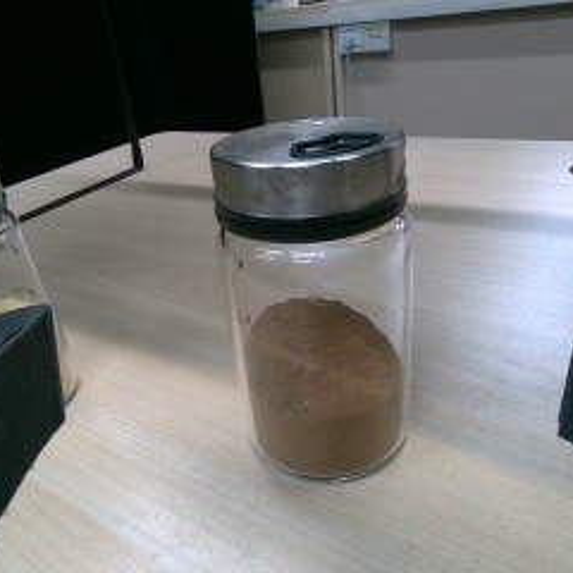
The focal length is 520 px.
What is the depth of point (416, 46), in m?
1.575
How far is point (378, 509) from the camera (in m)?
0.162
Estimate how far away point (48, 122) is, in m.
1.200
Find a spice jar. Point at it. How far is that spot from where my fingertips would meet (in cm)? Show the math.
Where the fingertips would meet: pixel (300, 317), depth ≈ 11.2 cm
Spice jar: pixel (311, 185), depth ≈ 12.7 cm
Forward = object depth - fingertip depth = 12.7 - 11.2 = 1.5 cm
Right of the fingertips ≈ 0.4 cm
Down from the fingertips ≈ -3.1 cm
Straight-line distance = √(forward² + right² + down²) = √(1.5² + 0.4² + (-3.1)²) = 3.5 cm
